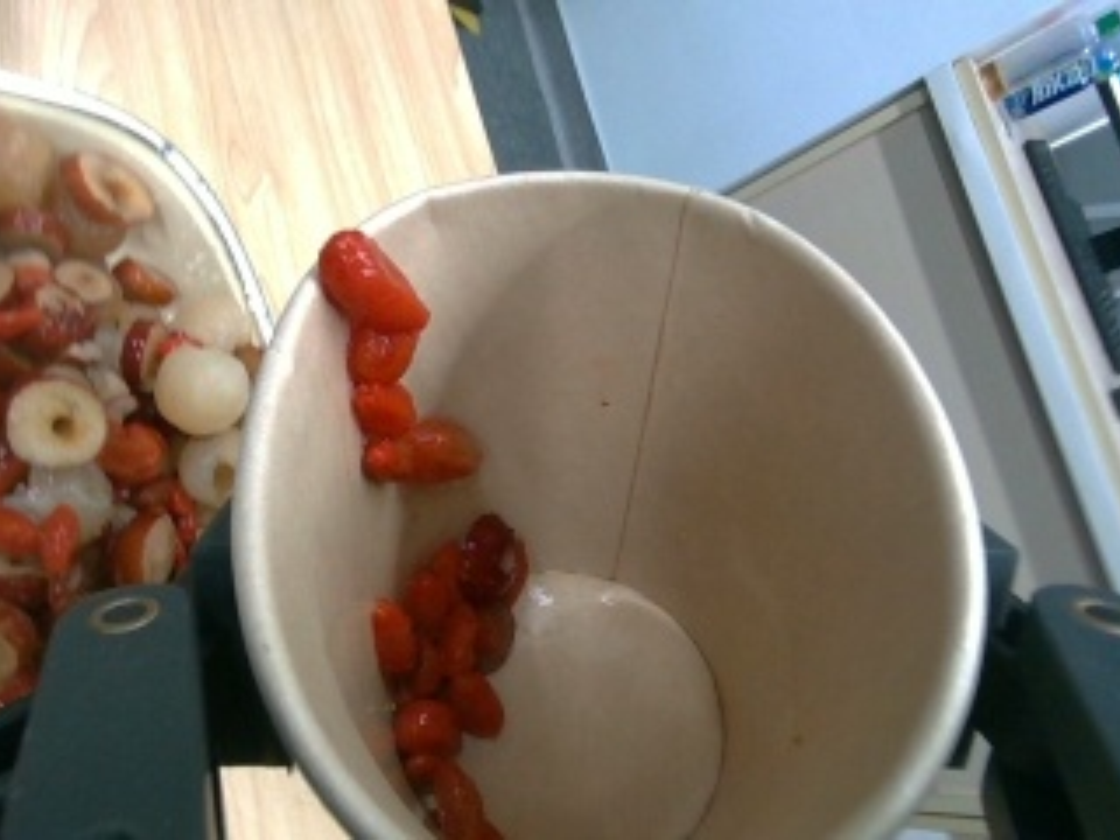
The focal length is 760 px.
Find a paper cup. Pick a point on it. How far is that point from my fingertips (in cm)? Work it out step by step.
Where the fingertips would meet: at (562, 464), depth ≈ 11.2 cm
Paper cup: at (603, 509), depth ≈ 14.9 cm
Ahead = object depth - fingertip depth = 14.9 - 11.2 = 3.7 cm
Right of the fingertips ≈ 1.1 cm
Down from the fingertips ≈ 1.1 cm
Total distance = √(ahead² + right² + down²) = √(3.7² + 1.1² + 1.1²) = 4.0 cm
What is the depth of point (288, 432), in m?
0.079
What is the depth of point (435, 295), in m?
0.102
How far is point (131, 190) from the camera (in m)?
0.184
